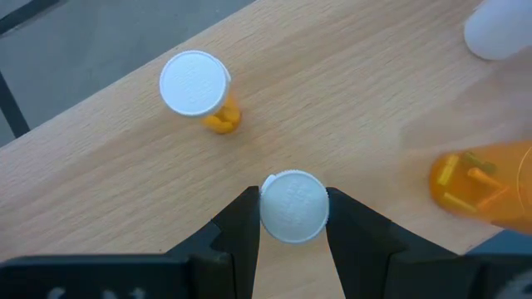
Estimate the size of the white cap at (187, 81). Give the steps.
True span ~ 2.6 cm
Edge pixels: (161, 73), (226, 94)
Span in pixels = sqrt((226 - 161)**2 + (94 - 73)**2) = 68 px
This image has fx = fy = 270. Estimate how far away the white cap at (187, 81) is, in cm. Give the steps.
Distance = focal length * true span / span in pixels = 270 * 2.6 / 68 = 10.3 cm
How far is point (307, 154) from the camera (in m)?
0.159
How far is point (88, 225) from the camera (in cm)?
15.9
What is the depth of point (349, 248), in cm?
8.0
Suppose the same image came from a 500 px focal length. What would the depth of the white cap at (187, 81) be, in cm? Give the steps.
Distance = focal length * true span / span in pixels = 500 * 2.6 / 68 = 19.1 cm
